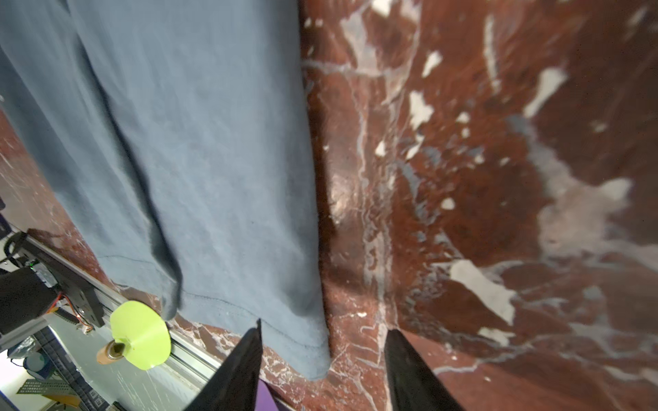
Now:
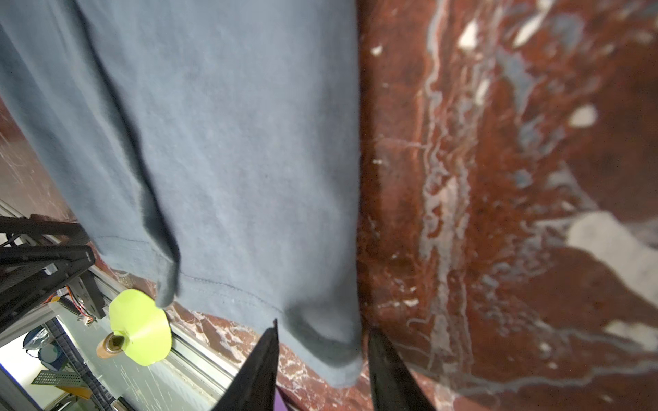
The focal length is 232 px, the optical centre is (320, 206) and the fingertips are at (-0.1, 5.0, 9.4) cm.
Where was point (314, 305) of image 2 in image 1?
[291, 317]
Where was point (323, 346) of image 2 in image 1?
[300, 348]
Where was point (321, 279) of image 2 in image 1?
[294, 299]
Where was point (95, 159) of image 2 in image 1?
[105, 194]
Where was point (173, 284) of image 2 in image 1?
[176, 300]
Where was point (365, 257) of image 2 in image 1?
[328, 281]
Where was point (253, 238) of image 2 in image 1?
[243, 266]
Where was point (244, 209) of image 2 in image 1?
[236, 244]
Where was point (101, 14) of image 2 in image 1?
[118, 90]
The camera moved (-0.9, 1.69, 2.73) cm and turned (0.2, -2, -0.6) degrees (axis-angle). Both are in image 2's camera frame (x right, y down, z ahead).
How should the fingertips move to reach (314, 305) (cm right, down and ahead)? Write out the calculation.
In image 1: (291, 317)
Lens distortion: small
Without the rotation = (291, 317) rotated by (-0.2, 2, 0.6) degrees = (298, 317)
Disparity in x = 298 - 314 = -16 px
Pixels from centre = 298 - 320 = -22 px
Depth = (focal length · move right - pixels from centre · move ahead) / disparity = (232 · (-0.9) - (-22) · 2.73) / (-16) = (-208.8 - (-60.06)) / (-16) = -148.74 / (-16) = 9.3 cm
Right of the camera ≈ -0.3 cm
Down from the camera ≈ 3.7 cm
From the fingertips = (right, down, depth) - fingertips = (-0.3, 3.7, 9.3) - (-0.1, 5.0, 9.4) = (-0.2, -1.3, -0.1) cm
Would closing now pinch that exact spot? maybe
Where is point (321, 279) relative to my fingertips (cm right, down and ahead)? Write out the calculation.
In image 1: (294, 299)
Lens distortion: small
Without the rotation = (294, 299) rotated by (-0.2, 2, 0.6) degrees = (301, 299)
Disparity in x = 301 - 321 = -20 px
Pixels from centre = 301 - 320 = -19 px
Depth = (focal length · move right - pixels from centre · move ahead) / disparity = (232 · (-0.9) - (-19) · 2.73) / (-20) = (-208.8 - (-51.87)) / (-20) = -156.93 / (-20) = 7.8 cm
Right of the camera ≈ 0.0 cm
Down from the camera ≈ 2.3 cm
From the fingertips = (right, down, depth) - fingertips = (0.0, 2.3, 7.8) - (-0.1, 5.0, 9.4) = (0.1, -2.7, -1.6) cm
Would closing now pinch that exact spot? no
